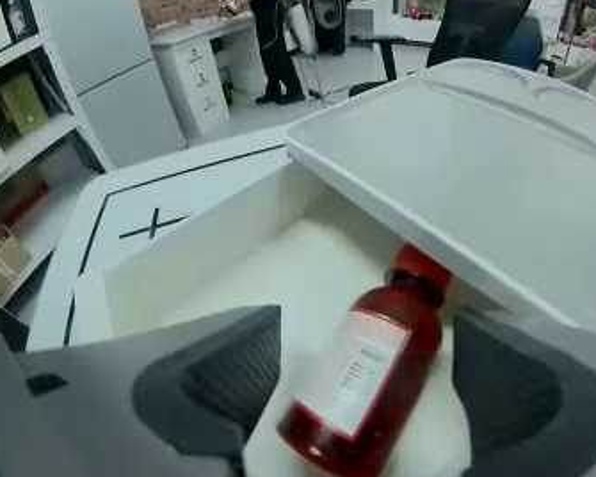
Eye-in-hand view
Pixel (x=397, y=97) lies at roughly 7.2 in from the camera.
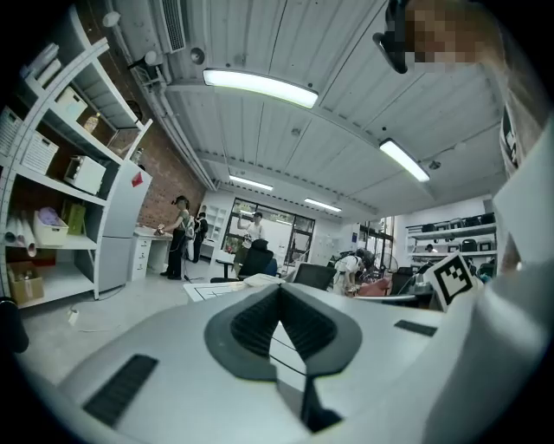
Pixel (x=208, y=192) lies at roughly 163.4 in from the camera.
